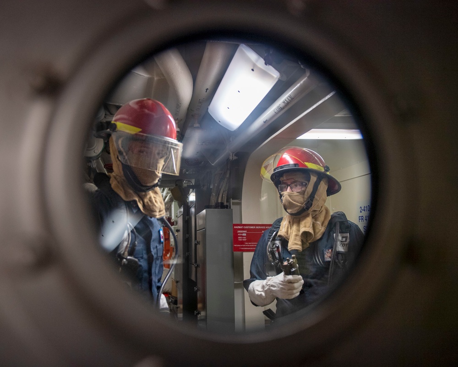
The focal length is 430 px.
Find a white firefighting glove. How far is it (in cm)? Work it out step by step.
Pixel: (275, 288)
Edge pixels: (248, 295), (303, 282)
Apparent span = √((303 - 248)² + (295 - 282)²) = 57 px
Actual span ≈ 21.3 cm
Distance from the camera = focal length × actual span / apparent span = 430 × 21.3 / 57 = 160.7 cm
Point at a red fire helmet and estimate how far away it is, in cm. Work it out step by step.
Pixel: (297, 164)
Edge pixels: (265, 160), (340, 183)
Apparent span = √((340 - 265)² + (183 - 160)²) = 78 px
Actual span ≈ 39.8 cm
Distance from the camera = focal length × actual span / apparent span = 430 × 39.8 / 78 = 219.4 cm
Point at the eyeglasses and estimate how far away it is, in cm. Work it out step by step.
Pixel: (293, 186)
Edge pixels: (278, 188), (308, 185)
Apparent span = √((308 - 278)² + (188 - 185)²) = 30 px
Actual span ≈ 14.0 cm
Distance from the camera = focal length × actual span / apparent span = 430 × 14.0 / 30 = 200.7 cm
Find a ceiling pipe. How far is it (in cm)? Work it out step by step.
Pixel: (270, 114)
Edge pixels: (213, 164), (315, 77)
Apparent span = √((315 - 213)² + (164 - 77)²) = 134 px
Actual span ≈ 64.8 cm
Distance from the camera = focal length × actual span / apparent span = 430 × 64.8 / 134 = 207.9 cm
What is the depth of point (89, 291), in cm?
88.1
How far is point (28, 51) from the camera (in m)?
0.909
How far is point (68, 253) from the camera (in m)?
0.879
